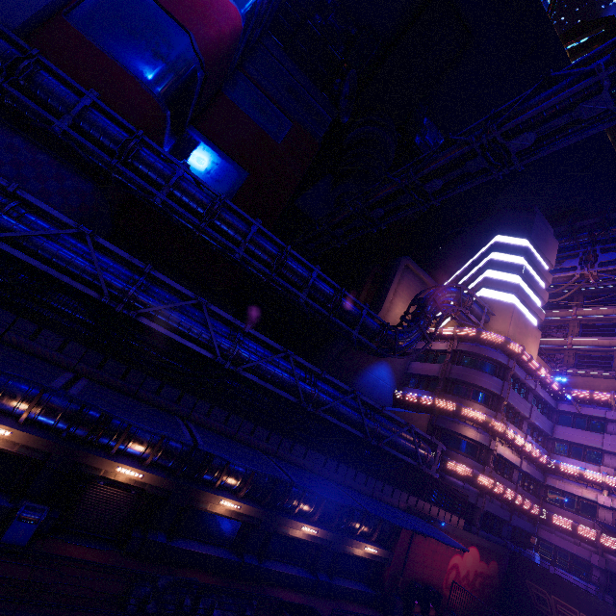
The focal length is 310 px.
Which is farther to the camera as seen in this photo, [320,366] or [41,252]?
[320,366]

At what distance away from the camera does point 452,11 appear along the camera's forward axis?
47.1 meters

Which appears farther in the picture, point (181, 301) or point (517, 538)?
point (517, 538)

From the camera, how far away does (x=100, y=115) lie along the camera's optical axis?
15.7m

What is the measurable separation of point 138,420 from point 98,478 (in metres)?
5.89

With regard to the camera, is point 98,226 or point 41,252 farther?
point 98,226

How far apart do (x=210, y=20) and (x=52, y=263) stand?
792 inches

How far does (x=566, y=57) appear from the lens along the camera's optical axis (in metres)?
54.2

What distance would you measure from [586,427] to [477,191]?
4612cm

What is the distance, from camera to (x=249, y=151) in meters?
30.2

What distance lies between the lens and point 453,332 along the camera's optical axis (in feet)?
104

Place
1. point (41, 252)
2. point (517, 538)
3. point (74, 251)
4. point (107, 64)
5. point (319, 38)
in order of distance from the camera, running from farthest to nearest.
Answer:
point (319, 38) → point (517, 538) → point (107, 64) → point (74, 251) → point (41, 252)

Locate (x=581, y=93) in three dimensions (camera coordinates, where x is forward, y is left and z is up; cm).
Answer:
(1281, -1139, 891)

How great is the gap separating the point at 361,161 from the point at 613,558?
4467 centimetres

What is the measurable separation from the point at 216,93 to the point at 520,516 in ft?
157

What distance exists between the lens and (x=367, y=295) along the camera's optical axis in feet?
128

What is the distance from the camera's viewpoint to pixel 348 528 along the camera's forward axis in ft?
63.0

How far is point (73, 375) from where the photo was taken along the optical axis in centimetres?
1128

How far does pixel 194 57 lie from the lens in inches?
815

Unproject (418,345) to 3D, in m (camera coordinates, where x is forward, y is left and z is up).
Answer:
(35.19, -12.59, -4.23)

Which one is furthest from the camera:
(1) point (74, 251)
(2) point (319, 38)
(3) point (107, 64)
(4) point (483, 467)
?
(2) point (319, 38)

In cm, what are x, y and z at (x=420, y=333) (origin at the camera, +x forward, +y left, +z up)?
(2648, -964, -219)

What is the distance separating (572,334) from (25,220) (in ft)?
187
